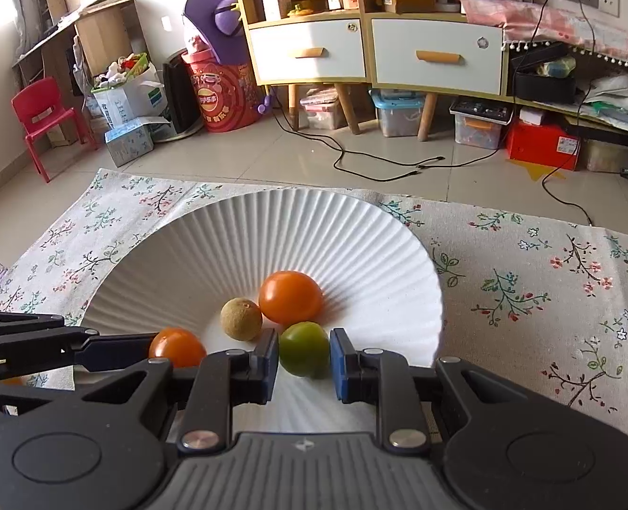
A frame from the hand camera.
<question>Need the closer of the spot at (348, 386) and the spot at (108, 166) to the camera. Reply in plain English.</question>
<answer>The spot at (348, 386) is nearer.</answer>
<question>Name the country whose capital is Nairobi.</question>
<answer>Nairobi is the capital of Kenya.</answer>
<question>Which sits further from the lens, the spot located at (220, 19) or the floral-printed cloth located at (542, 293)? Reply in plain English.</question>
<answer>Probably the spot located at (220, 19).</answer>
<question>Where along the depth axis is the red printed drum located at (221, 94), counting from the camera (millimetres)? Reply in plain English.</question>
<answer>1167 millimetres or so.</answer>
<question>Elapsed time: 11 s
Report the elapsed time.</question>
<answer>11 s</answer>
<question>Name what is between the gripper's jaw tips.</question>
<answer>a green tomato-like fruit</answer>
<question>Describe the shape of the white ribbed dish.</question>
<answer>round</answer>
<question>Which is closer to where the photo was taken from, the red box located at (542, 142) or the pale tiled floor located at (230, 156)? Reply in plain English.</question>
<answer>The red box.</answer>
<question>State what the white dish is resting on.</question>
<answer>a floral-printed cloth</answer>
